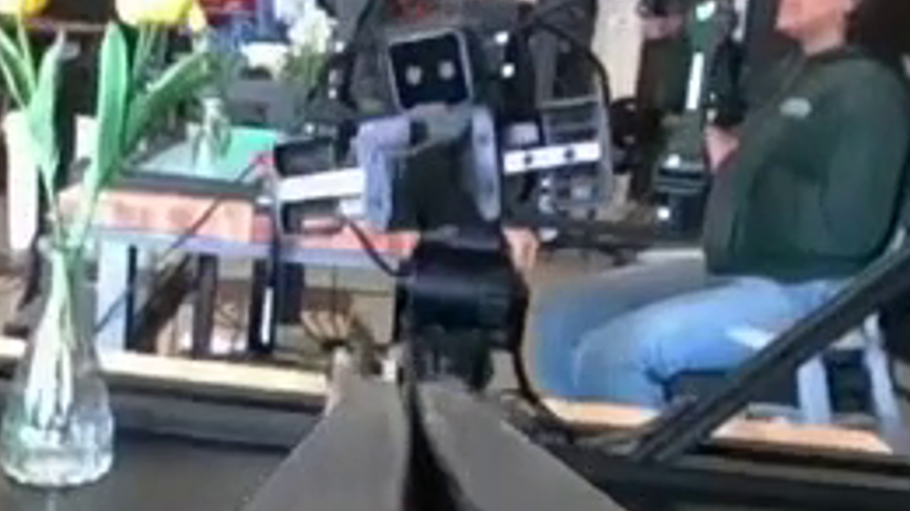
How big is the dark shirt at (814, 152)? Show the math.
Actual size ≈ 41.8 cm
Opposite edges: (789, 281), (834, 55)
Apparent size = sqrt((834 - 789)^2 + (281 - 55)^2) = 230 px
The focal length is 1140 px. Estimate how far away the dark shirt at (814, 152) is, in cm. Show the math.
Distance = focal length * actual size / apparent size = 1140 * 41.8 / 230 = 207.2 cm
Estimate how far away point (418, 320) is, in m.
0.748
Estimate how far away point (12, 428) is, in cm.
69.6
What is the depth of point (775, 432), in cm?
84.9
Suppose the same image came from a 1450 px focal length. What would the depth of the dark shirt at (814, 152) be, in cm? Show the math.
Distance = focal length * actual size / apparent size = 1450 * 41.8 / 230 = 263.5 cm
